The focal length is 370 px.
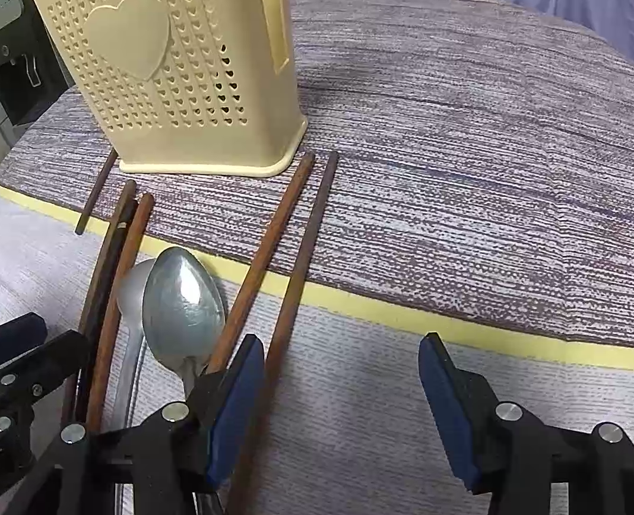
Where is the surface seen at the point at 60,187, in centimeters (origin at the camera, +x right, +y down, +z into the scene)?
(-20.7, -5.4, 23.6)

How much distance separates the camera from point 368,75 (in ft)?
0.868

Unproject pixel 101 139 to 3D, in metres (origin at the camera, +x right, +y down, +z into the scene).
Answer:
(-0.190, -0.101, 0.266)

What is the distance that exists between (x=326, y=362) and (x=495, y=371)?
6.6 cm

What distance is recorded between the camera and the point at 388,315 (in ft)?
0.476

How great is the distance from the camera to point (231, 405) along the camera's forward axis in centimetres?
8.7

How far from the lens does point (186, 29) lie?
0.134 metres

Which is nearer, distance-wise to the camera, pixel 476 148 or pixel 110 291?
pixel 110 291

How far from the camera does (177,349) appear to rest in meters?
0.141

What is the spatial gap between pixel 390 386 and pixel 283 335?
4.7 centimetres

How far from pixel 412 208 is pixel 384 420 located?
10.3 cm

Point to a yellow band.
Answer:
[518,341]

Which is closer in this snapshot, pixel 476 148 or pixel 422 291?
pixel 422 291

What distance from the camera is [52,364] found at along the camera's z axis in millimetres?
119

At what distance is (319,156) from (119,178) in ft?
0.467

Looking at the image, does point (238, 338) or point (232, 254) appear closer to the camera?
point (238, 338)

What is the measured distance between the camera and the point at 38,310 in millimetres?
169

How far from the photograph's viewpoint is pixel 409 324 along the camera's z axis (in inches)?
5.57
